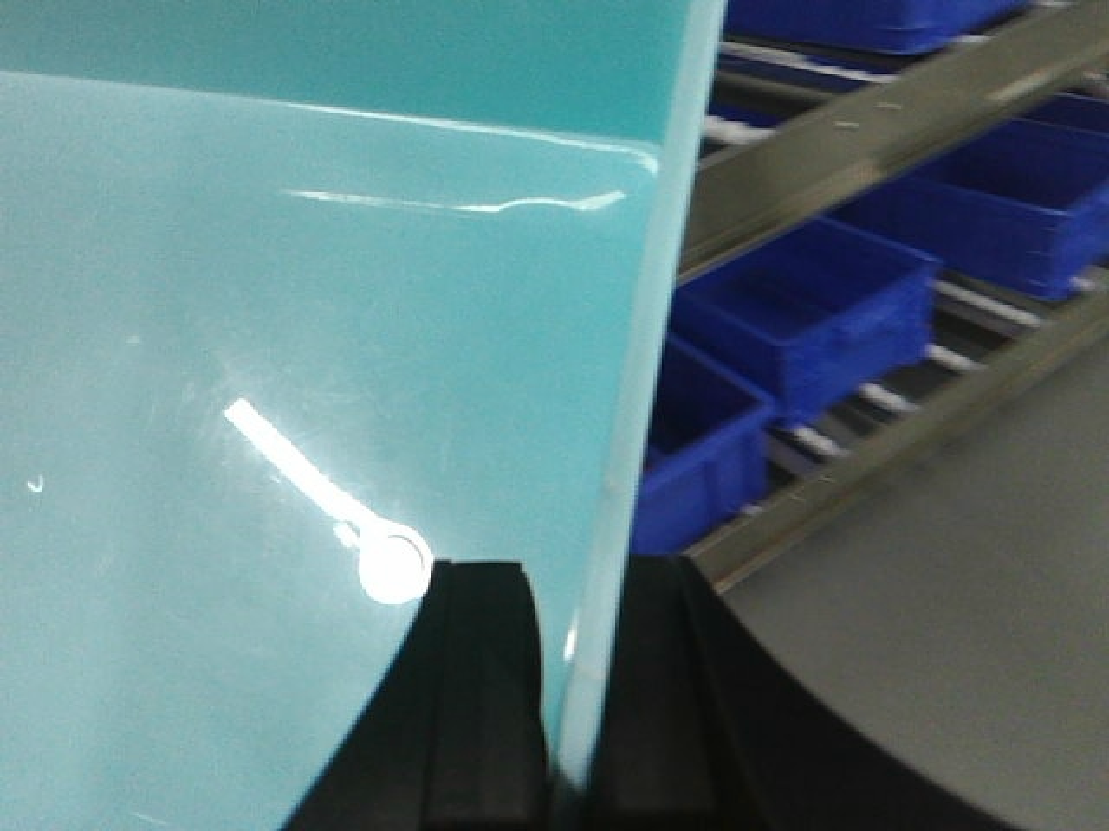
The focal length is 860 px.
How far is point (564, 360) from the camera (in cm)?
21.1
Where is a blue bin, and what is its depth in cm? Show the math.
Pixel: (844, 329)
Opposite edges: (726, 365), (921, 255)
Size in the image = √((921 - 726)² + (365 - 255)²) = 224 px
Real size ≈ 28.9 cm
Depth = focal length · real size / size in the image = 860 · 28.9 / 224 = 111.0 cm
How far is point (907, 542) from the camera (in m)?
1.42
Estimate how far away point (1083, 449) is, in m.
1.50
